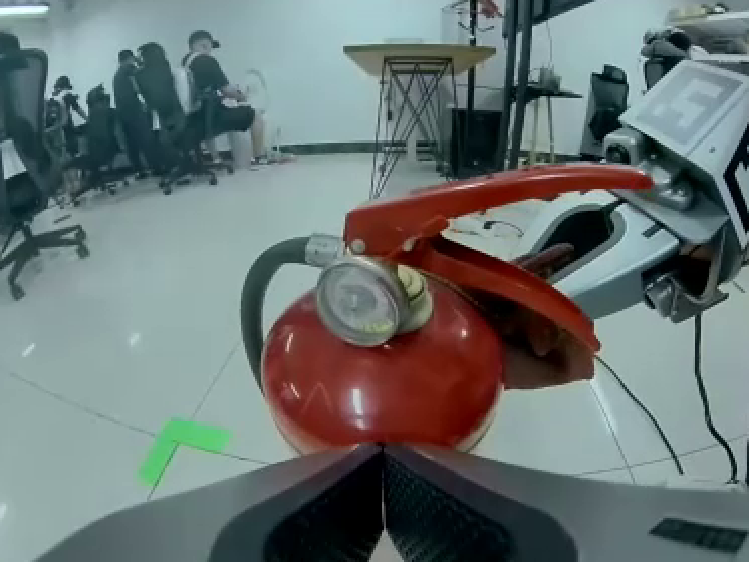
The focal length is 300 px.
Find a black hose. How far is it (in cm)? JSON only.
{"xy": [290, 251], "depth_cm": 14.4}
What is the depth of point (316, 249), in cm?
13.5
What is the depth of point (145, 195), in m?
2.155
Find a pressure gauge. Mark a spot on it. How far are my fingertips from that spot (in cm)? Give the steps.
Where the fingertips would meet: pixel (401, 420), depth ≈ 11.0 cm
Pressure gauge: pixel (360, 292), depth ≈ 10.9 cm
Forward = object depth - fingertip depth = 10.9 - 11.0 = -0.1 cm
Right of the fingertips ≈ -1.5 cm
Down from the fingertips ≈ -5.0 cm
Distance = √(forward² + right² + down²) = √((-0.1)² + (-1.5)² + (-5.0)²) = 5.2 cm
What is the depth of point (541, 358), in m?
0.158
